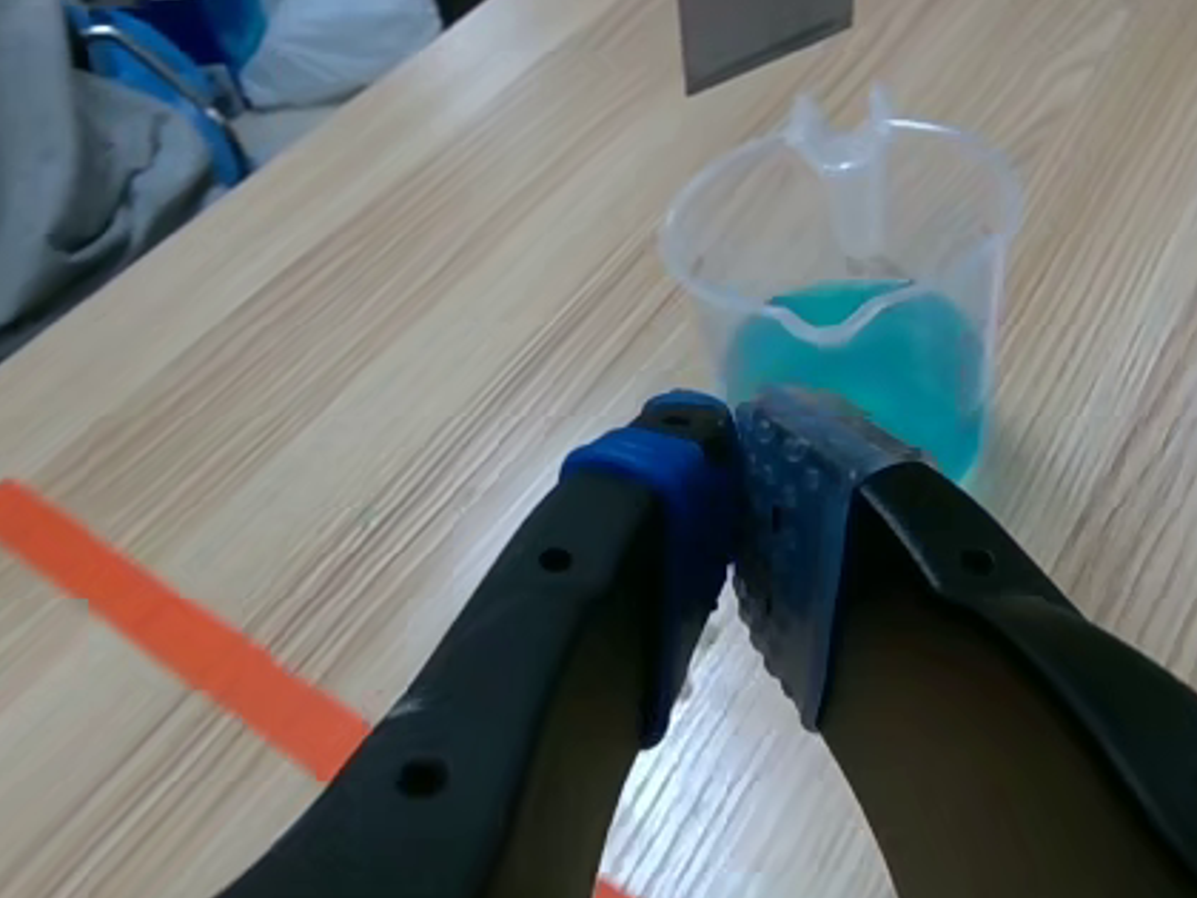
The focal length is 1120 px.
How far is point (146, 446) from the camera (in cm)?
40.6
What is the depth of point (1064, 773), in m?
0.066
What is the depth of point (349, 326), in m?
0.435
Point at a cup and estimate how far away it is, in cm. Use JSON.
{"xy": [842, 257], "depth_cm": 35.7}
